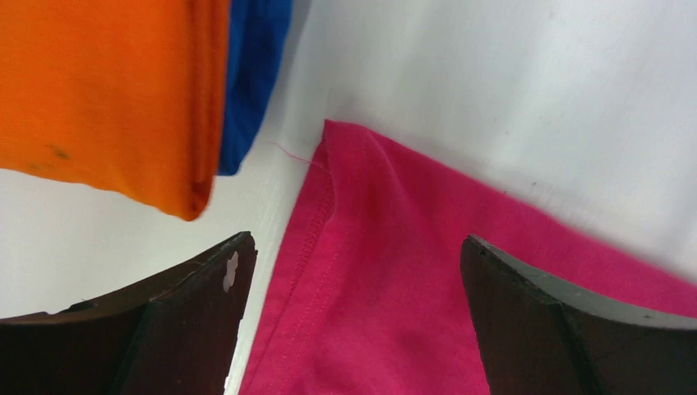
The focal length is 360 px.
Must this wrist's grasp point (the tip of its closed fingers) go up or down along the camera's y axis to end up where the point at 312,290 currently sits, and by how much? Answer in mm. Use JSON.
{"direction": "down", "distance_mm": 33}

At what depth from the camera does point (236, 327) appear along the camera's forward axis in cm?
13.0

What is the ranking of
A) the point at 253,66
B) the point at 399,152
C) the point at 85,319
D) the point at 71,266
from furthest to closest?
the point at 71,266 → the point at 399,152 → the point at 253,66 → the point at 85,319

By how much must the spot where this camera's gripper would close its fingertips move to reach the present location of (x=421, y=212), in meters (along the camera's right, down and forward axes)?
(0.034, -0.012, 0.031)

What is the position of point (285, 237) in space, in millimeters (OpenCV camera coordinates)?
(-39, 22, 199)

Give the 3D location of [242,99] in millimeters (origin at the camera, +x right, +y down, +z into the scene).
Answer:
(-47, -41, 149)

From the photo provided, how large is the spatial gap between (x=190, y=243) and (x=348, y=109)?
12.4cm

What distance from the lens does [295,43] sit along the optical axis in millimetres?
180

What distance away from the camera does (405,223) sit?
0.181 m

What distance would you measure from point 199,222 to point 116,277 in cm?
7.4

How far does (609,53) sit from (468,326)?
5.71 inches

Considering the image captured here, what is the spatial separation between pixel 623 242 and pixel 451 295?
3.34 inches

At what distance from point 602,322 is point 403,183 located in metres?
0.122

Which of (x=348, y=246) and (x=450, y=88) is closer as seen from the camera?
(x=450, y=88)

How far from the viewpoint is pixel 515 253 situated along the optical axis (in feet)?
0.572

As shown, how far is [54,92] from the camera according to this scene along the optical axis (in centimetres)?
11.5

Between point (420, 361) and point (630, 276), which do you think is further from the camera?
point (420, 361)

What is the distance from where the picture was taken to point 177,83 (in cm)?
11.3

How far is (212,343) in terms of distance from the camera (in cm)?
10.8

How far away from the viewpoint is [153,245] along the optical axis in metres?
0.217

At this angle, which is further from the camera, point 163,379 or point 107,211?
point 107,211

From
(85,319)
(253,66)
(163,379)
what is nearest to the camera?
(85,319)

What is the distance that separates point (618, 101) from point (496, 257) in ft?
0.347

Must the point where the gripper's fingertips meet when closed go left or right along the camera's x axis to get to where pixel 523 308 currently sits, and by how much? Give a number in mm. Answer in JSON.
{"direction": "right", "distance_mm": 44}

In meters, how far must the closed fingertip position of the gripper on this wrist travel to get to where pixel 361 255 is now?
0.045

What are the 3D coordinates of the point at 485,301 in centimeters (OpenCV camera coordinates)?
(4.4, 3.5, 12.0)

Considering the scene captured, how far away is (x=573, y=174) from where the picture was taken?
0.545ft
